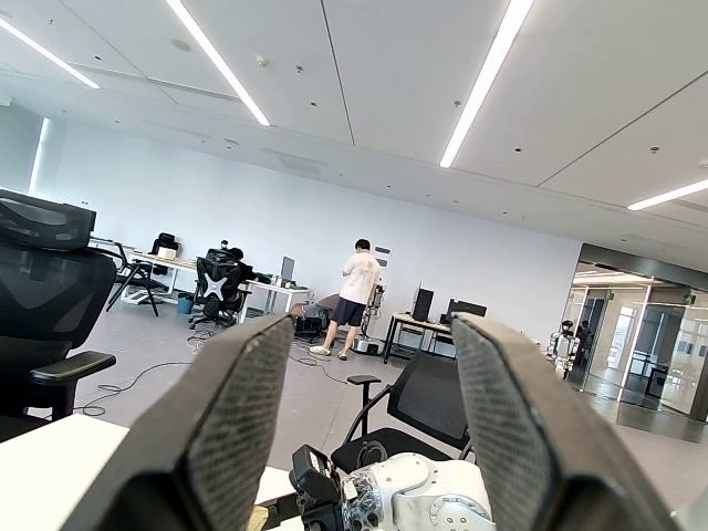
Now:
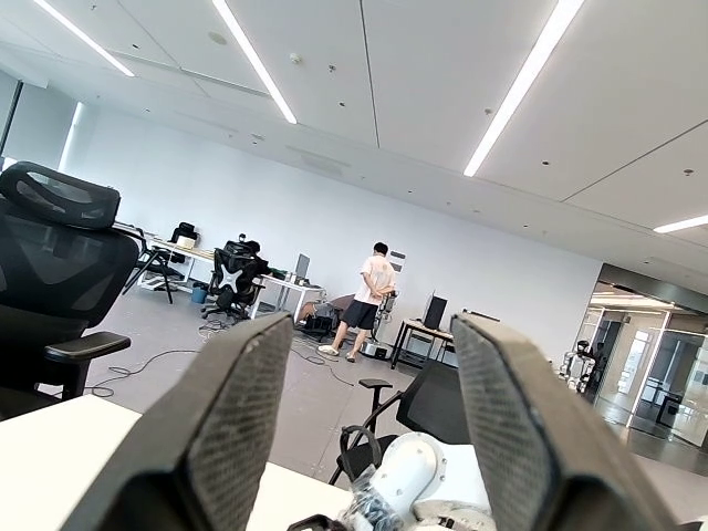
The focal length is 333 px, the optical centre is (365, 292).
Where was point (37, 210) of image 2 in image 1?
[10, 236]
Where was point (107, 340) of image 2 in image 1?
[92, 359]
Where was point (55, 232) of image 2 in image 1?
[31, 256]
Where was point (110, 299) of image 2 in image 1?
[91, 318]
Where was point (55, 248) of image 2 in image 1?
[32, 272]
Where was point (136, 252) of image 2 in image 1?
[114, 270]
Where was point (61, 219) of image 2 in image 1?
[35, 243]
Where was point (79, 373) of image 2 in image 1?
[67, 394]
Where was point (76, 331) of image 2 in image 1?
[61, 353]
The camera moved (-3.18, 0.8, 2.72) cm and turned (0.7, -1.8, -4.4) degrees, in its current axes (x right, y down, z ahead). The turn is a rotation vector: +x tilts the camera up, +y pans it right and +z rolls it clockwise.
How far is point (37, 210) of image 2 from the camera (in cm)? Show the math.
In image 1: (10, 236)
Lens distortion: small
With the camera's turn undone = (10, 236) rotated by (-0.7, 1.8, 4.4) degrees = (37, 216)
Parallax in y = 216 - 210 = 6 px, too small to triangulate
Estimated depth ≈ 102.2 cm
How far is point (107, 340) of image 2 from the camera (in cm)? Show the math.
In image 1: (92, 359)
Lens distortion: small
With the camera's turn undone = (92, 359) rotated by (-0.7, 1.8, 4.4) degrees = (104, 341)
Parallax in x = 104 - 107 = -3 px, too small to triangulate
Estimated depth ≈ 101.6 cm
